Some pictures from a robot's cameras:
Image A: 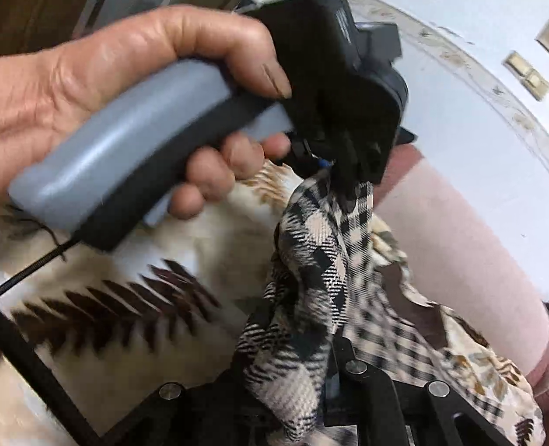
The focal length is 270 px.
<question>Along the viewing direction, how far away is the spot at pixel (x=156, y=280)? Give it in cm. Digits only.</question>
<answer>18.1</answer>
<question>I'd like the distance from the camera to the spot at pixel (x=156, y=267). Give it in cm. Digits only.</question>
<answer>18.7</answer>
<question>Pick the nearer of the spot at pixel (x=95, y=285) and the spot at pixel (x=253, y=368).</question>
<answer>spot at pixel (x=253, y=368)</answer>
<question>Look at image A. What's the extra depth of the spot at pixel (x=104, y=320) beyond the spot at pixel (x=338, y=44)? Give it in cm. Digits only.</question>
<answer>5.6</answer>
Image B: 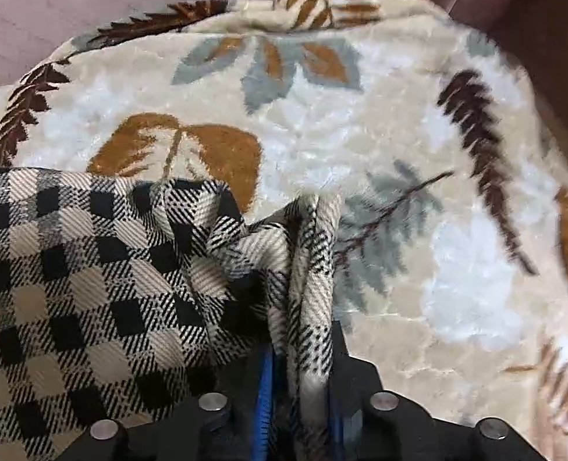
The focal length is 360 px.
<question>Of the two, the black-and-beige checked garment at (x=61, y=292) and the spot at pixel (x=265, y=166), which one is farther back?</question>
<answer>spot at pixel (x=265, y=166)</answer>
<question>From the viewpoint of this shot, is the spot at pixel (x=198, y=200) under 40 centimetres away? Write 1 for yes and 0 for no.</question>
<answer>1</answer>
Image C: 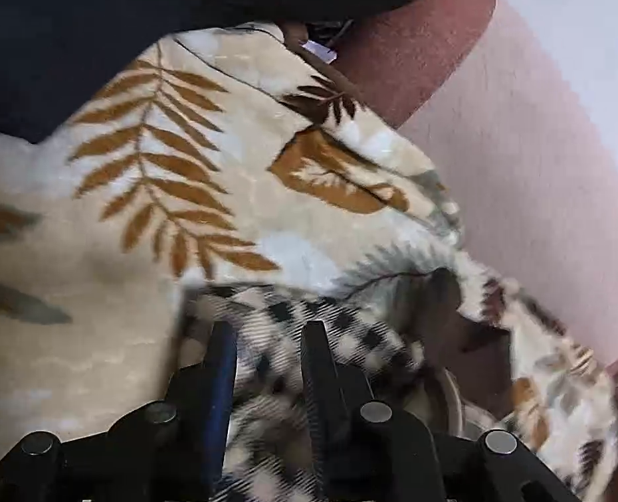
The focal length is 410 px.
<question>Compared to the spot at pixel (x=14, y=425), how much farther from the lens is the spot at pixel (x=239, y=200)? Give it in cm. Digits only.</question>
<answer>13.4</answer>
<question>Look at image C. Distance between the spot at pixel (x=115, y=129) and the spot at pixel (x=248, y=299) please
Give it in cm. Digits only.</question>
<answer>12.7</answer>
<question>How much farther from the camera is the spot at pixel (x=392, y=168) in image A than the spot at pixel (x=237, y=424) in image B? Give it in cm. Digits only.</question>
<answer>47.2</answer>
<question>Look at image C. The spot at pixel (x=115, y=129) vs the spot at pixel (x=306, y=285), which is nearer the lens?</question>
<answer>spot at pixel (x=115, y=129)</answer>
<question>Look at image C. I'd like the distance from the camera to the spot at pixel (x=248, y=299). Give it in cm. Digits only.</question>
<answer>21.8</answer>
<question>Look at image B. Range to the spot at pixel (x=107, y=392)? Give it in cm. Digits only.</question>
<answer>10.6</answer>
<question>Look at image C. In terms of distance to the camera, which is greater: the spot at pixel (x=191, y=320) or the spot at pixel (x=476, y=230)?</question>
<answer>spot at pixel (x=476, y=230)</answer>
